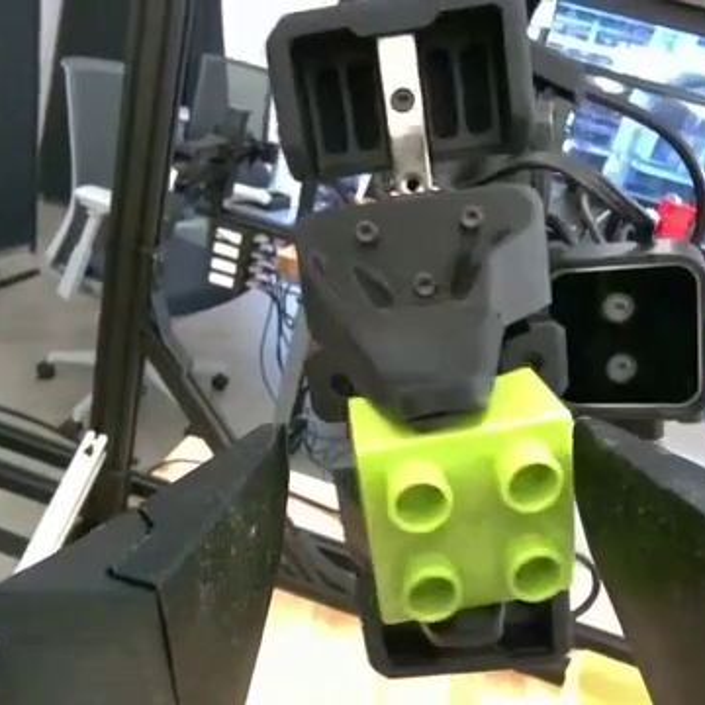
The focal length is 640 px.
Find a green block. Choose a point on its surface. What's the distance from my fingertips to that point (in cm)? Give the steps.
Where the fingertips would meet: at (445, 457), depth ≈ 10.9 cm
Green block: at (469, 486), depth ≈ 8.8 cm
Ahead = object depth − fingertip depth = 8.8 − 10.9 = -2.1 cm
Right of the fingertips ≈ 0.1 cm
Down from the fingertips ≈ 0.0 cm
Distance = √(ahead² + right² + down²) = √((-2.1)² + 0.1² + 0.0²) = 2.1 cm
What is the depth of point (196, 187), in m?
1.685
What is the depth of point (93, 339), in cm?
267.0
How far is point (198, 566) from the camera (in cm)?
6.6
